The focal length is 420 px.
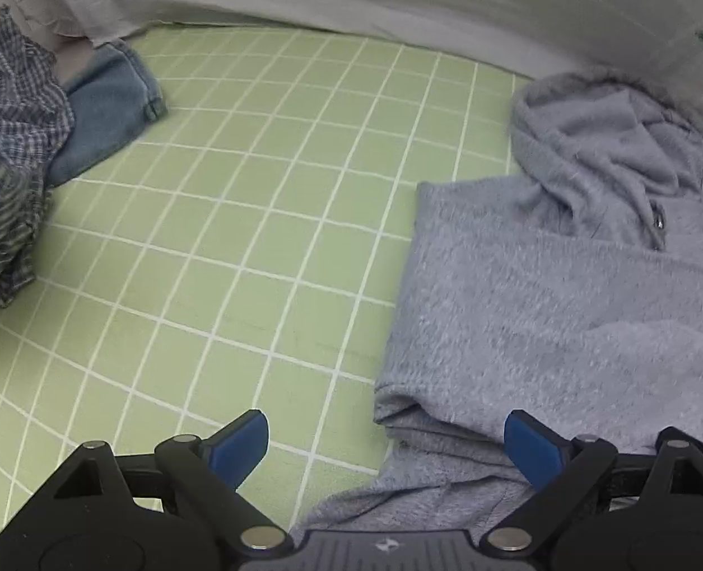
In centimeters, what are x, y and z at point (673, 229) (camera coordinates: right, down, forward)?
(23.5, -4.7, 24.1)

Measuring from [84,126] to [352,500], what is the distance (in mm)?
407

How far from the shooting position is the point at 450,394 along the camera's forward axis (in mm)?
193

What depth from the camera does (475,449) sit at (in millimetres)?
180

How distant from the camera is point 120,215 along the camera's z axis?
0.927 ft

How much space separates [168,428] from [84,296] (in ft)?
0.388

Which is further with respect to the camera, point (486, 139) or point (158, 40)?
point (158, 40)

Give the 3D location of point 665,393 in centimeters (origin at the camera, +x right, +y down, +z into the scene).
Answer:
(19.4, 6.4, 19.9)

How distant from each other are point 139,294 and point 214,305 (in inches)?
2.25

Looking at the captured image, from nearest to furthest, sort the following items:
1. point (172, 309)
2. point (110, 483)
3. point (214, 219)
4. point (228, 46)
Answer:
point (110, 483) < point (172, 309) < point (214, 219) < point (228, 46)

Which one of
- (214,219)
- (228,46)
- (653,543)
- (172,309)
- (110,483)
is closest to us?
(653,543)

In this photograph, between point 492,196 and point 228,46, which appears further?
point 228,46

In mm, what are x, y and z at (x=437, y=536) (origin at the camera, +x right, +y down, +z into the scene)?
(13, 40, 58)

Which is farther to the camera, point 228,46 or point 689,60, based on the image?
point 228,46

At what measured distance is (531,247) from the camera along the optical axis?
0.243m

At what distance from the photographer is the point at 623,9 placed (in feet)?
0.836

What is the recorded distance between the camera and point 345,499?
0.174 meters

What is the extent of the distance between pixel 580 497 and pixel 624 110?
0.328 meters

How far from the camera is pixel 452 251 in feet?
0.802

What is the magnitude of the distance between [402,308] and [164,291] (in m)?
0.150

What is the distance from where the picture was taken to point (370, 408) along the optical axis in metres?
0.215

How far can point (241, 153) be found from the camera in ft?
1.002

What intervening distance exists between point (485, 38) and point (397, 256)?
0.892 feet
